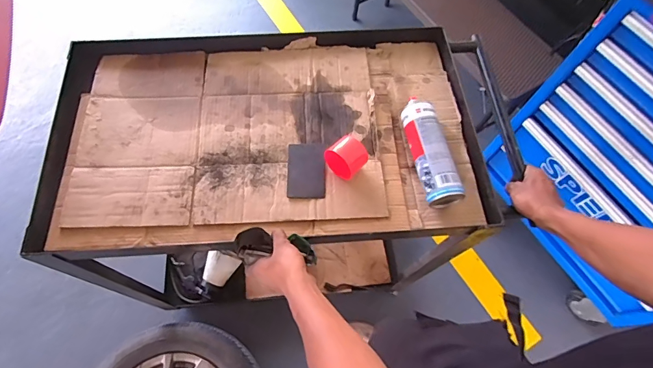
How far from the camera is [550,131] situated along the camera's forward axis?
115.3 centimetres

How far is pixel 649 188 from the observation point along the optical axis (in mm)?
1005

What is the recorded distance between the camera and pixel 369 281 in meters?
1.411

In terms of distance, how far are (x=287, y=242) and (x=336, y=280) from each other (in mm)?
814

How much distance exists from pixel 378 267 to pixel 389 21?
1302 mm

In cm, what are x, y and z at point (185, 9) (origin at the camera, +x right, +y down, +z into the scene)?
(-69.3, -86.0, 188.0)

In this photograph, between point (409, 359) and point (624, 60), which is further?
point (624, 60)

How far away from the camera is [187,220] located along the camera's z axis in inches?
27.18

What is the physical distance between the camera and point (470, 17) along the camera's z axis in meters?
1.526

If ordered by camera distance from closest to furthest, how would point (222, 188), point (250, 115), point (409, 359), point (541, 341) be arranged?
point (409, 359) < point (222, 188) < point (250, 115) < point (541, 341)

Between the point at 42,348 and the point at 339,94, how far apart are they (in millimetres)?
1414

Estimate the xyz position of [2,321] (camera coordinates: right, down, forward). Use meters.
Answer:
(-1.160, 0.490, 1.374)

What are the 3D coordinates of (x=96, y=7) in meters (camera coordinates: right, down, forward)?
(-1.230, -0.942, 2.014)

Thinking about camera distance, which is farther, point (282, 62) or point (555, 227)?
point (282, 62)

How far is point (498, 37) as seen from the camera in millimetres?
1490

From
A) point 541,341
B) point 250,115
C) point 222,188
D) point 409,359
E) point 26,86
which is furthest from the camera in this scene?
point 26,86

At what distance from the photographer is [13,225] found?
143.9 centimetres

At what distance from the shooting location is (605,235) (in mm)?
551

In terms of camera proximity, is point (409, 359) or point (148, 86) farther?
point (148, 86)

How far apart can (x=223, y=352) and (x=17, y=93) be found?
4.912 feet

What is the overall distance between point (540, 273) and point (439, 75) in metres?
1.004

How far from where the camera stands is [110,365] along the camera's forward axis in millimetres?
1166

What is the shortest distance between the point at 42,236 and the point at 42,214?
0.045 meters
